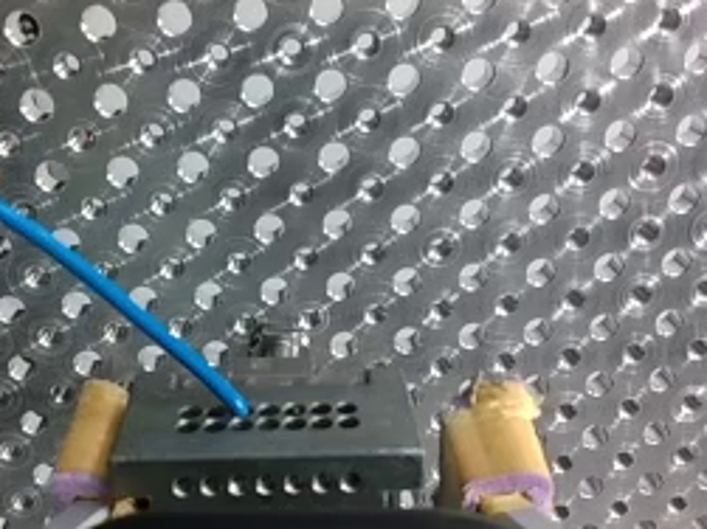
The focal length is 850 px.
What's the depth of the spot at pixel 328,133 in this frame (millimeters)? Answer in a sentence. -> From the viewpoint of this photo, the spot at pixel 328,133 is 237 millimeters away.
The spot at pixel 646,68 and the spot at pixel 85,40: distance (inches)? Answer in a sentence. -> Measured point to point, the spot at pixel 646,68 and the spot at pixel 85,40 are 5.9 inches apart.
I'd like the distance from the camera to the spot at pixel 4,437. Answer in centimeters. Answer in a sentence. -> The distance from the camera to the spot at pixel 4,437 is 26.3 centimeters.
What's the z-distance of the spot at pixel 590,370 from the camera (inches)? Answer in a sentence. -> The spot at pixel 590,370 has a depth from the camera of 10.7 inches.
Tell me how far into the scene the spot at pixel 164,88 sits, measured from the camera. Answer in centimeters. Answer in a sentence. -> From the lens, the spot at pixel 164,88 is about 22.8 centimeters away.
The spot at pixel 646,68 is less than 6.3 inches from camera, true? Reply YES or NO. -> NO
